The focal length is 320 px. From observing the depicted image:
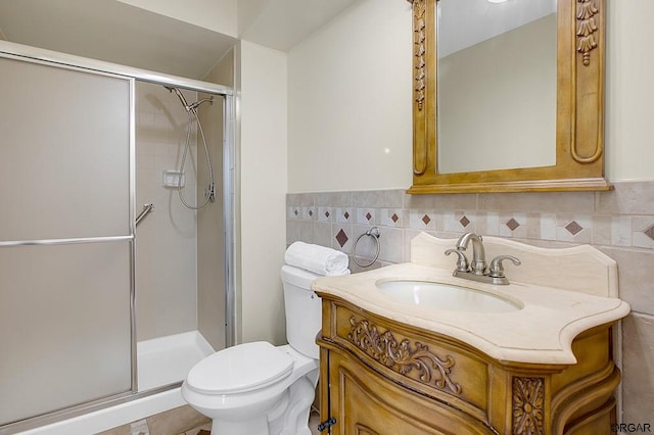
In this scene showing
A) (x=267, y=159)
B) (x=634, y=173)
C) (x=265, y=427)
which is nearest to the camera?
(x=634, y=173)

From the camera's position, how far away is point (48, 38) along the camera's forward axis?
6.37 feet

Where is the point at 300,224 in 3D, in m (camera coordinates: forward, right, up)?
(1.98, -0.16, -0.04)

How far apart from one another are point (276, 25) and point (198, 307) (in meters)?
2.22

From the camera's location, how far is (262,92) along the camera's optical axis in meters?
2.01

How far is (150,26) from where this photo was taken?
1824mm

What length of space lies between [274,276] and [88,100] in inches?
53.7

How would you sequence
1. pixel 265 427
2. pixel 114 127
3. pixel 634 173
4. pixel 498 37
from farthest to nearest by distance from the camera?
pixel 114 127
pixel 265 427
pixel 498 37
pixel 634 173

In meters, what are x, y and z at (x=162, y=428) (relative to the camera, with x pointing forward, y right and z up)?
(1.68, -0.85, -1.10)

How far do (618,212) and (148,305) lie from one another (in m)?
2.88

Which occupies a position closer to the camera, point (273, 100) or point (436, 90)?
point (436, 90)

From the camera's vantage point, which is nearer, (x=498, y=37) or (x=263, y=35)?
(x=498, y=37)

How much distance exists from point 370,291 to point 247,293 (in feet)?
4.20

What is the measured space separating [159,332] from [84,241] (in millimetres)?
1325

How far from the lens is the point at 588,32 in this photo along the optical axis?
84 cm

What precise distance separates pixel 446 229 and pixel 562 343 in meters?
0.67

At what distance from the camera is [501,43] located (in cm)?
106

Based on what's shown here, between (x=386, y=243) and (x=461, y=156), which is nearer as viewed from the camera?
(x=461, y=156)

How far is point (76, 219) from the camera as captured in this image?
1581mm

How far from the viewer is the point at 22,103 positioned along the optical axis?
1473 millimetres

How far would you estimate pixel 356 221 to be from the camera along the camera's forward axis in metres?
1.58

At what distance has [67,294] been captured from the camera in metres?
1.66

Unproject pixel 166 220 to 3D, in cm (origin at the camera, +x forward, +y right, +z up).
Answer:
(266, -132, -2)
